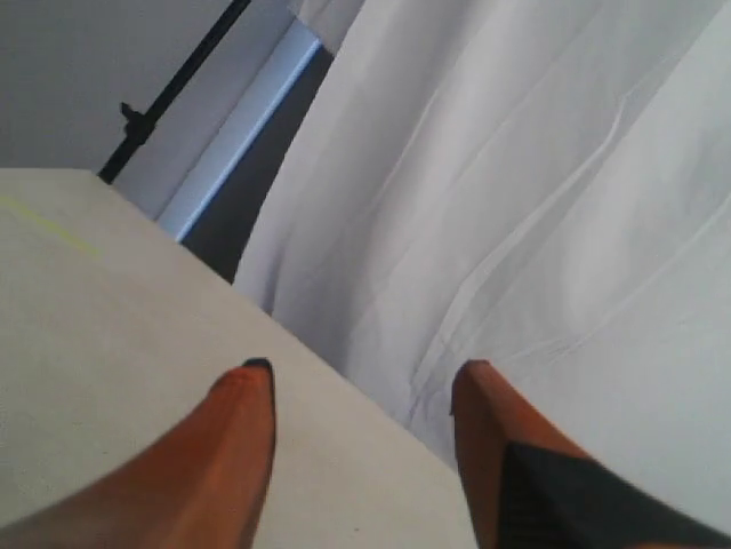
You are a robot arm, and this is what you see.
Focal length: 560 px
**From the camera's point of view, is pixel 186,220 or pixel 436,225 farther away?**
pixel 186,220

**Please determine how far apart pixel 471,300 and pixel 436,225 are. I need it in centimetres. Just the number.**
11.9

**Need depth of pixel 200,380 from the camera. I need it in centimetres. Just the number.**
52.3

